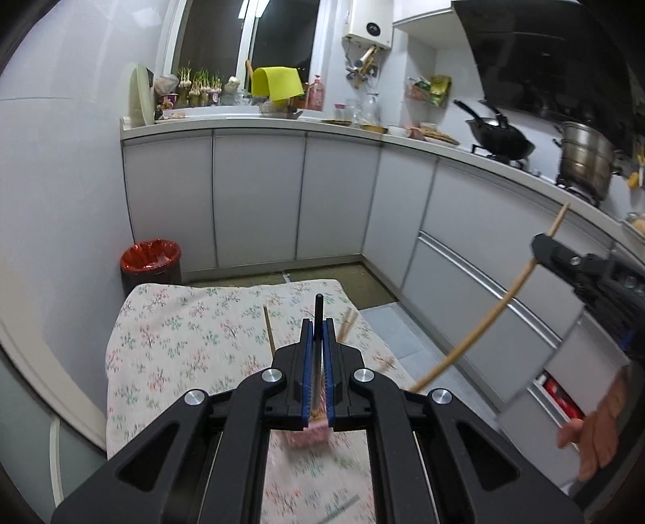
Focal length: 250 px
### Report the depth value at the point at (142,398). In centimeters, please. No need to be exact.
Close to 33 centimeters.

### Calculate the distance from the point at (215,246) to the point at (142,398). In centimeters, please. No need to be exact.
approx 83 centimeters

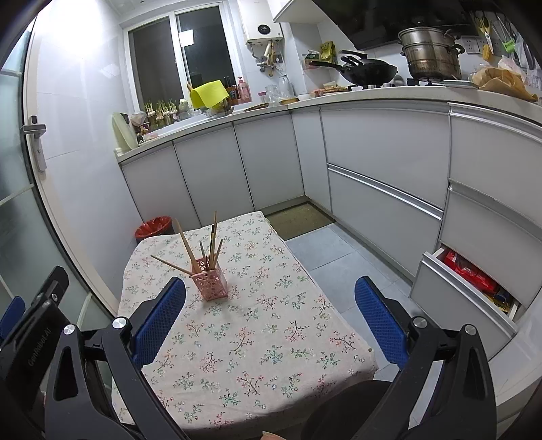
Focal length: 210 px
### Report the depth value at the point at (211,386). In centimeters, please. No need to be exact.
Close to 31 centimeters.

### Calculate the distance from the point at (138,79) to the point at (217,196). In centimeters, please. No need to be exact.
approx 148 centimeters

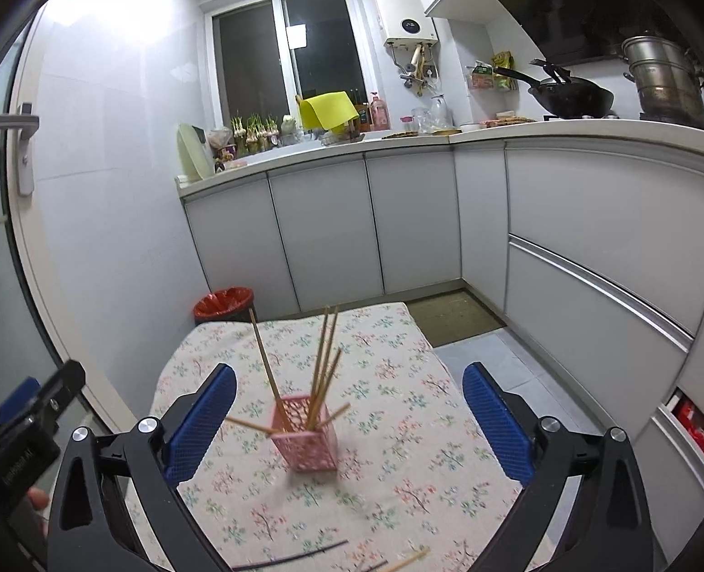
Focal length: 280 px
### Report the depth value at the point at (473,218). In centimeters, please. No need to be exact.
Close to 108 centimeters.

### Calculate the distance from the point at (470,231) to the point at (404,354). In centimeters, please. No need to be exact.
approx 80 centimeters

